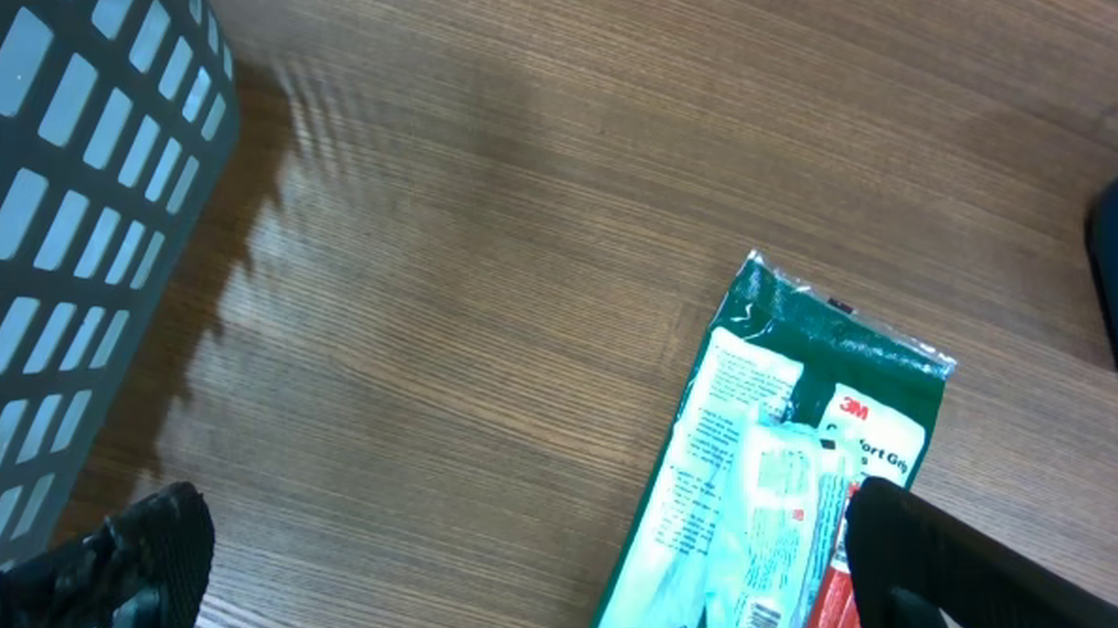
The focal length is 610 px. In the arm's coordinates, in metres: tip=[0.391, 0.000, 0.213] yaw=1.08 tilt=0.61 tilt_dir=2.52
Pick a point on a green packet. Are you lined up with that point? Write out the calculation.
Green packet: pixel (802, 365)
Spot straight below the gripper: (488, 427)
Gap right in the image ~ 0.166 m
Gap up in the image ~ 0.035 m
Image right, in the arm's axes = (cos(yaw), sin(yaw)) = (cos(1.08), sin(1.08)) = (0.471, 0.882)
Image up, in the arm's axes = (-sin(yaw), cos(yaw)) = (-0.882, 0.471)
Move = gap right * image right + gap up * image up = 0.166 * (0.471, 0.882) + 0.035 * (-0.882, 0.471) = (0.047, 0.163) m
New position = tip + move = (0.391, 0.000) + (0.047, 0.163) = (0.438, 0.163) m
Distance to move = sqrt(0.047**2 + 0.163**2) = 0.170 m
Lined up (within 0.02 m)? 0.170 >= 0.02, so no
